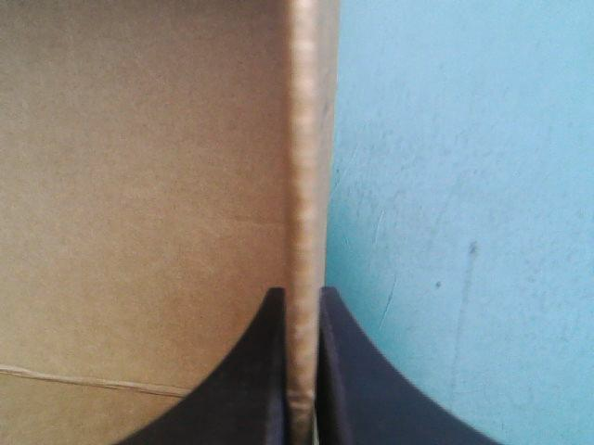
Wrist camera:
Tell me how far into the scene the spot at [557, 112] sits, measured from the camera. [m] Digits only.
0.361
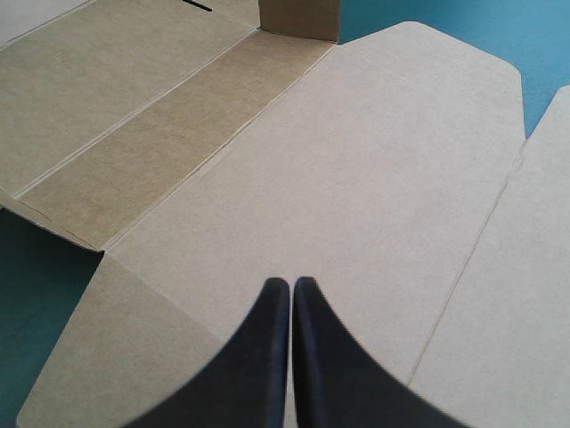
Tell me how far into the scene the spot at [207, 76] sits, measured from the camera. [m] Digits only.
0.399
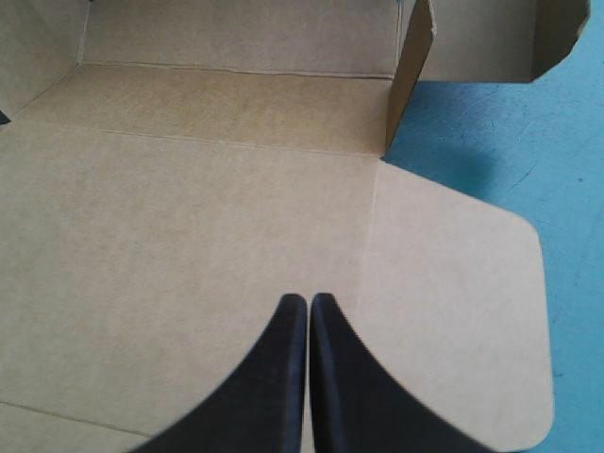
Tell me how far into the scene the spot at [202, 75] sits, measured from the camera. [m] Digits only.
0.390
